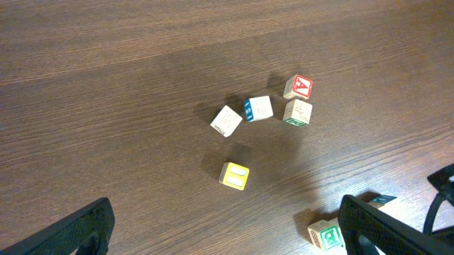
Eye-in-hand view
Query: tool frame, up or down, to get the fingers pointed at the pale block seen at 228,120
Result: down
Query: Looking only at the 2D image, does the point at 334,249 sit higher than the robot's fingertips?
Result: nope
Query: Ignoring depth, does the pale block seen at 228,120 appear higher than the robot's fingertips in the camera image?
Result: yep
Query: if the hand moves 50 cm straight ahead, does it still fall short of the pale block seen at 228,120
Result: nope
